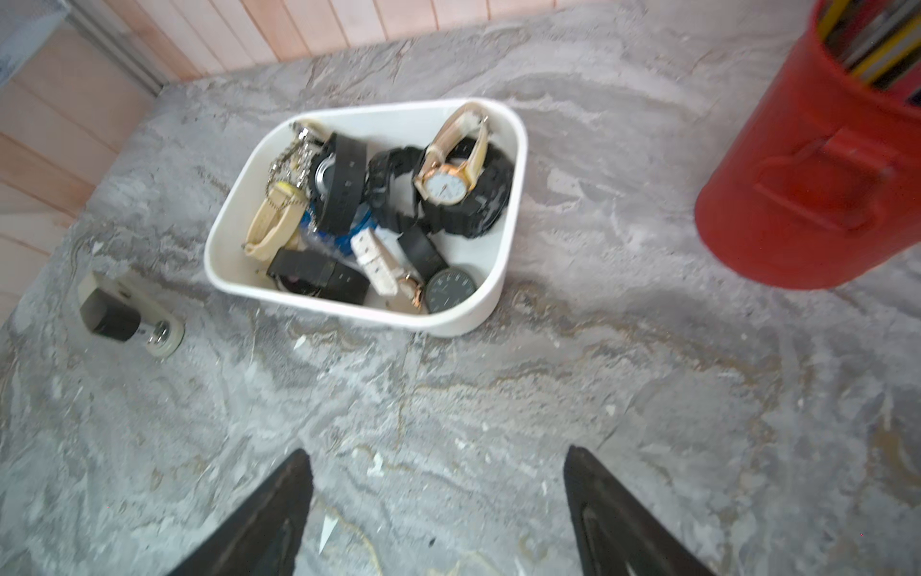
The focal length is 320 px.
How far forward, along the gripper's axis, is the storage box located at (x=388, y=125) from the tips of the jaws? Approx. 0.235 metres
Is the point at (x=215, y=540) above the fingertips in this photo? No
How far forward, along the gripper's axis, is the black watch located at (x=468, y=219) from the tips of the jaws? Approx. 0.159 metres
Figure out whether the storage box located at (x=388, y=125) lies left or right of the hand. Left
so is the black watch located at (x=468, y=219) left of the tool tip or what No
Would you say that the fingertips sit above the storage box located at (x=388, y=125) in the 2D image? No
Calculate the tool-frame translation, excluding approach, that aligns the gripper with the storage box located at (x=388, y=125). Left by 0.047 metres; up by 0.079 metres
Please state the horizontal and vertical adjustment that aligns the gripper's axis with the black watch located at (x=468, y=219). Right by 0.016 metres; up by 0.025 metres
